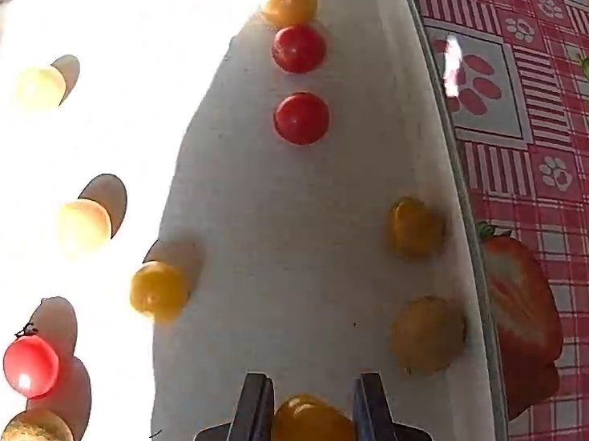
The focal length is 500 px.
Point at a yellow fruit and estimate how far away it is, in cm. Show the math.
Pixel: (417, 230)
Edges: (415, 198), (415, 258)
Size in the image = 258 − 198 = 60 px
Physical size ≈ 2.2 cm
Distance = focal length × physical size ÷ size in the image = 500 × 2.2 ÷ 60 = 18.3 cm
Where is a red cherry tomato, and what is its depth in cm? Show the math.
Pixel: (301, 118)
Edges: (273, 118), (328, 118)
Size in the image = 328 − 273 = 55 px
Physical size ≈ 2.1 cm
Distance = focal length × physical size ÷ size in the image = 500 × 2.1 ÷ 55 = 19.1 cm
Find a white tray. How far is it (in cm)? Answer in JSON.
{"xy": [297, 294], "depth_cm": 18.1}
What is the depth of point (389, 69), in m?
0.215
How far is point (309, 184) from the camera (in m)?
0.193
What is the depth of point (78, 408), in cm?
15.7
